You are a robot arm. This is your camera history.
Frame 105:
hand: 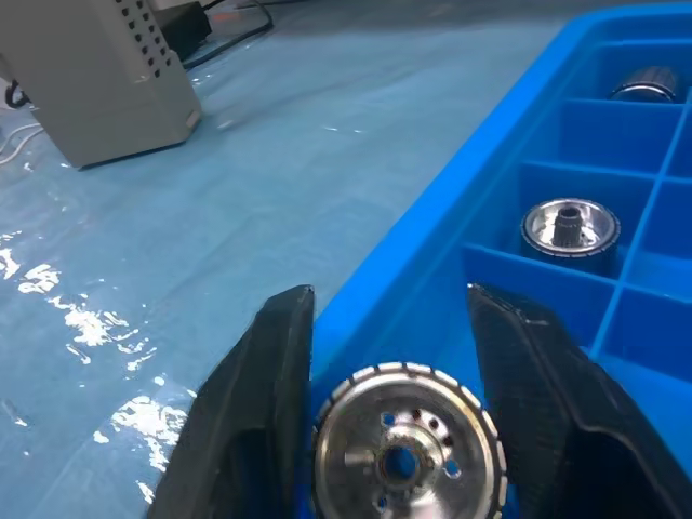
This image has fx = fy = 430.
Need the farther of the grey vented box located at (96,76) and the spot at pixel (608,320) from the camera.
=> the grey vented box located at (96,76)
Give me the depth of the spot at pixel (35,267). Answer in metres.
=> approx. 0.288 meters
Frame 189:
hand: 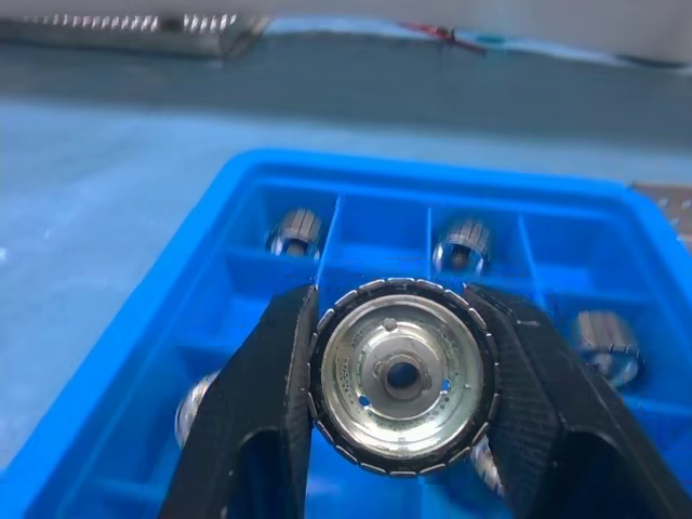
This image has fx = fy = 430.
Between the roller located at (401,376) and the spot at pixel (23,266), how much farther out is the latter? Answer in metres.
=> approx. 0.156 meters
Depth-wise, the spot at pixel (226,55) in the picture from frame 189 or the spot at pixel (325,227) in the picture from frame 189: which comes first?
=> the spot at pixel (325,227) in the picture from frame 189
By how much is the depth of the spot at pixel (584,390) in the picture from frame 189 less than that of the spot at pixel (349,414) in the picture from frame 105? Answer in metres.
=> 0.024 meters
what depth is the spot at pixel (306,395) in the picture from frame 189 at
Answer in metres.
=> approx. 0.080 meters
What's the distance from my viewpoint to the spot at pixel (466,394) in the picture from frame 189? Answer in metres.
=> approx. 0.083 meters
